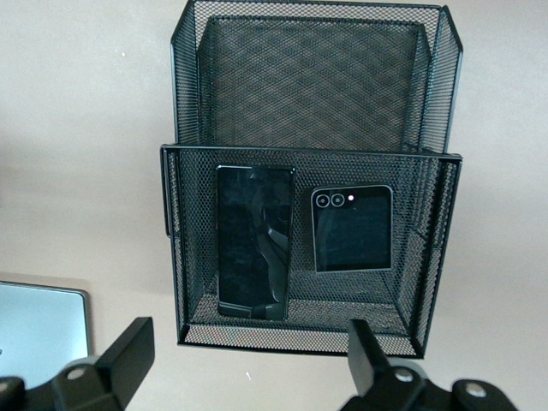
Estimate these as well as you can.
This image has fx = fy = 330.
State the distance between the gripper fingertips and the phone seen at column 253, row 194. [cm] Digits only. 15.2
